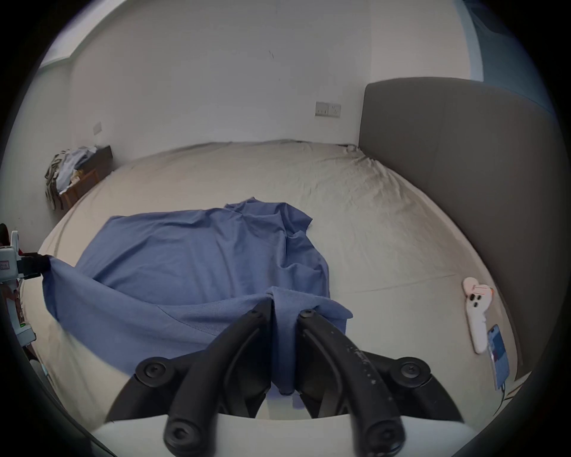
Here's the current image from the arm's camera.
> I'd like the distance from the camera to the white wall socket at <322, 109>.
Maybe 0.931 m.
